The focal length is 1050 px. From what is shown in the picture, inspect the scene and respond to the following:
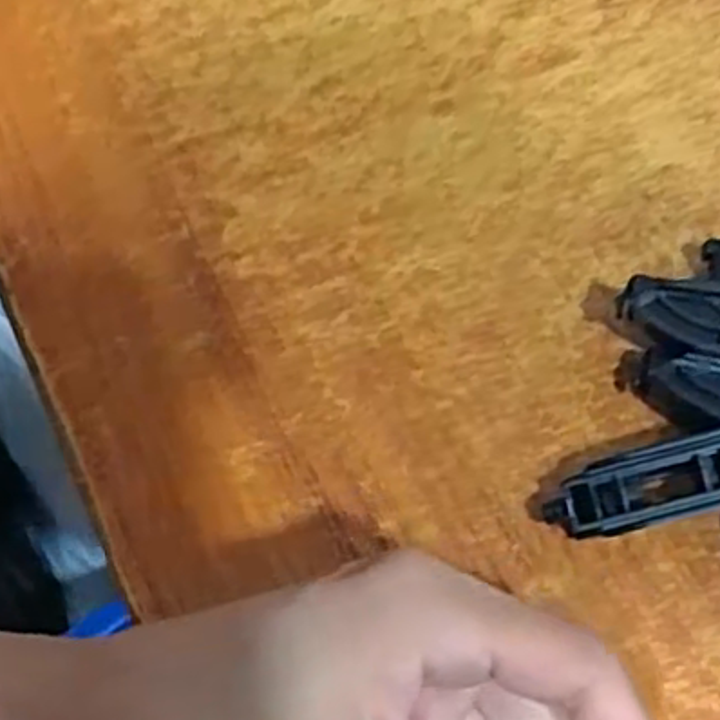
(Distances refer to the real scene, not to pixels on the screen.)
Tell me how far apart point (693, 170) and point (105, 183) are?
0.18m

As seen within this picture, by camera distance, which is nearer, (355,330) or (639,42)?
(355,330)

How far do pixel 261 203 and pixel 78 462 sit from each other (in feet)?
0.33

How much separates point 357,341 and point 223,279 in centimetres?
4.4

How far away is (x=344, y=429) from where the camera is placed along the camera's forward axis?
0.939 ft

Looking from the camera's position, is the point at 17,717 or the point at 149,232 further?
the point at 149,232

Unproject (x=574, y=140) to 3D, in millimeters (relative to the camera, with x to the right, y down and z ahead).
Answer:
(68, -68, 342)

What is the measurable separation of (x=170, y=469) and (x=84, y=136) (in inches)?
4.85

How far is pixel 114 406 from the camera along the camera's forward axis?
29.0 centimetres

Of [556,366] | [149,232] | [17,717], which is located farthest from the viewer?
[149,232]

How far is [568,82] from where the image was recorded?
357mm

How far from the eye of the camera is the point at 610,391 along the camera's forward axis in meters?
0.29

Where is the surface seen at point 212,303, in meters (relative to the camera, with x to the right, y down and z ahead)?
(-0.042, -0.015, 0.311)

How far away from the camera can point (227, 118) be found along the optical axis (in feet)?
1.15

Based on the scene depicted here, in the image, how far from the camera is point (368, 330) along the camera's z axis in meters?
0.30

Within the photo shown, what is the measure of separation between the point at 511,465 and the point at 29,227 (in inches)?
6.30

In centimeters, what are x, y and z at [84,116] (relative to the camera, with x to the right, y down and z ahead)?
(-8.5, -7.4, 35.2)

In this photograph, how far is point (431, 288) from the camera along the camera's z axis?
0.31 meters

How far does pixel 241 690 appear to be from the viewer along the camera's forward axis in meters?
0.18

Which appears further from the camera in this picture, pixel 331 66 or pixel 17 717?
pixel 331 66

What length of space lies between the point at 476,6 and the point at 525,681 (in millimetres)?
260

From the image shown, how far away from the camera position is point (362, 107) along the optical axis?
35.3cm

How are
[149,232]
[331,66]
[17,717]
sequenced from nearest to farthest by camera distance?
1. [17,717]
2. [149,232]
3. [331,66]
